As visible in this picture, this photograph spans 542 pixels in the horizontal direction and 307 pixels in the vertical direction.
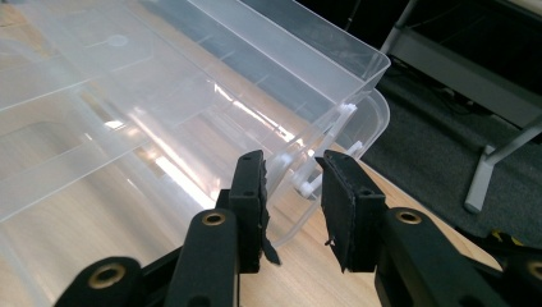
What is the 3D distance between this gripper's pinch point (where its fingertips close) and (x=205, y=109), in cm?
28.7

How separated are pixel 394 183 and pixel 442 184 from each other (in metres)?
0.258

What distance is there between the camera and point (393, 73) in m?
1.800

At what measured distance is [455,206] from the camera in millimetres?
1245

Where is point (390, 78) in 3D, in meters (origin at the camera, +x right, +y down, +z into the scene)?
(0.763, -0.476, 1.761)

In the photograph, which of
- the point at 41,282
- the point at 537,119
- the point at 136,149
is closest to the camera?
the point at 41,282

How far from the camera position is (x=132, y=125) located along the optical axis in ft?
1.128

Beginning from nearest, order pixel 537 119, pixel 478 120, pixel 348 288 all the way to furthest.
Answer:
pixel 348 288, pixel 537 119, pixel 478 120

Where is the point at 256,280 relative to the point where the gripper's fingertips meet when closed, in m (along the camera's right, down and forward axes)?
(-0.023, 0.119, 0.162)

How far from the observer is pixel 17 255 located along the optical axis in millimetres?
243

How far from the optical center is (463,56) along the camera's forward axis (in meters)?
1.352

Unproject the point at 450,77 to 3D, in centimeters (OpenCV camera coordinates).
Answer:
(88.8, -37.5, 135.9)

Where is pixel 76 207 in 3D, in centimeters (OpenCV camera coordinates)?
(-19.5, 5.4, 27.6)

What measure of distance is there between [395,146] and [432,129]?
12.34 inches

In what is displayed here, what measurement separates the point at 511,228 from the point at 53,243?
1628mm

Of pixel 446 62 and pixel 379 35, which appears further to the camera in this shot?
pixel 379 35

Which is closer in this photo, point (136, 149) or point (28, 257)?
point (28, 257)

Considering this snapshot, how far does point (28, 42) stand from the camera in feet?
1.305

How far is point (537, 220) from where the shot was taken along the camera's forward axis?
4.217ft

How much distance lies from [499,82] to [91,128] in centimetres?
158.0

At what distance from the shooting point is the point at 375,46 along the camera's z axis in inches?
74.92

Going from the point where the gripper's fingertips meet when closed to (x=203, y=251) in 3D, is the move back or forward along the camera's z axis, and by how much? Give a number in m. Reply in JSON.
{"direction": "back", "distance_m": 0.054}

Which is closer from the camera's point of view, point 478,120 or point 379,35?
point 478,120

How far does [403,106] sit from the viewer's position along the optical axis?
5.291 feet

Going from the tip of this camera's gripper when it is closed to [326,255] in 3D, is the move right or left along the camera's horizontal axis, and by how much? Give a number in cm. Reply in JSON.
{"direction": "right", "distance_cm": 5.3}

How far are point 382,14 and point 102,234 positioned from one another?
197.7cm

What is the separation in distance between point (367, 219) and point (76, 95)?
16.09 inches
